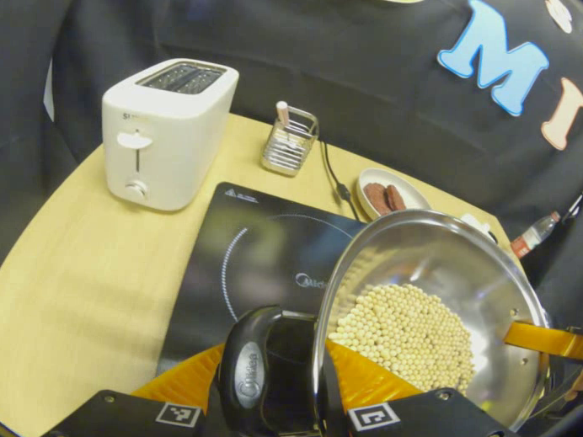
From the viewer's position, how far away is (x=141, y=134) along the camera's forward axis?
0.799 feet

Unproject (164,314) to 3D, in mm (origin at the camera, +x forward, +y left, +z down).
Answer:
(245, 132, 116)

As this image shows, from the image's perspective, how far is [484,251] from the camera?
0.763ft

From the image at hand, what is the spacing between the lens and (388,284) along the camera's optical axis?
23.5 centimetres

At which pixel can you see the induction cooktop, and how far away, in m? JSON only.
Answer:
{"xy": [254, 259], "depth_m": 0.286}

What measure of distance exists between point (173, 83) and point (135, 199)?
17.8cm

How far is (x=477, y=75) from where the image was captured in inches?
19.39

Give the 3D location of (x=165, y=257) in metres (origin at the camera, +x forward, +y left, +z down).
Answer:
(0.296, 0.151, 0.054)

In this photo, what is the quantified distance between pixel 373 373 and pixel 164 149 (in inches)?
11.44

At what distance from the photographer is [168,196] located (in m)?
0.32

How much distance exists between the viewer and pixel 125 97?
22.0 cm

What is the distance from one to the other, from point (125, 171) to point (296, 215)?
231 mm

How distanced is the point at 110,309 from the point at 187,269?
0.11 metres

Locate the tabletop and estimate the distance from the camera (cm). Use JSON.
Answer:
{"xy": [78, 301], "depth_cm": 20.9}

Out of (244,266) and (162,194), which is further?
(162,194)

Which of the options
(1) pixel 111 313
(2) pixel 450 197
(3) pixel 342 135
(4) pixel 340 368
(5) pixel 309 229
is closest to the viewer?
(4) pixel 340 368

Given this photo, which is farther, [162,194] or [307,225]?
[307,225]

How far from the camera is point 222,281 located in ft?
0.83

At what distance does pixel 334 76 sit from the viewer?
543 millimetres
